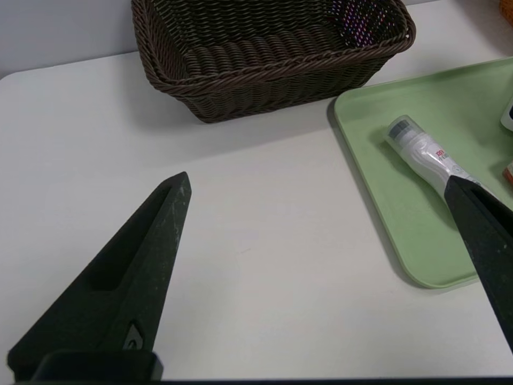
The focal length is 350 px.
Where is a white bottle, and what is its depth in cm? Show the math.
Location: (419, 150)
Edge pixels: (418, 174), (442, 148)
Size in the image = √((442 − 418)² + (174 − 148)²) = 35 px
True size ≈ 3.8 cm
Distance = focal length × true size / size in the image = 350 × 3.8 / 35 = 38.0 cm
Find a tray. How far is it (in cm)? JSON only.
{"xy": [455, 99], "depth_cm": 46.2}
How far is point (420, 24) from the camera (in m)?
0.545
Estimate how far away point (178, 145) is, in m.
0.423
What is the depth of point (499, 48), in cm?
51.8
